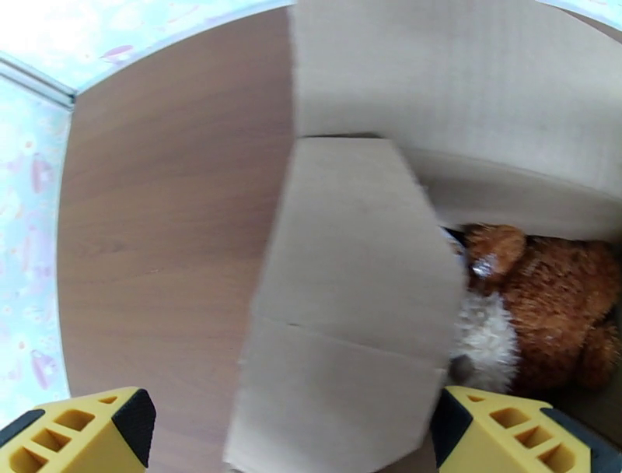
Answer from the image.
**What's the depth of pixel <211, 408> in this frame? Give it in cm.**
about 28.9 centimetres

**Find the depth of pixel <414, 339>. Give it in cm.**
about 8.8 centimetres

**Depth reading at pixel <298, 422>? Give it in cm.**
about 10.0 centimetres

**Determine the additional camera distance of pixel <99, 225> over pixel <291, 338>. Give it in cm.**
about 24.6 centimetres

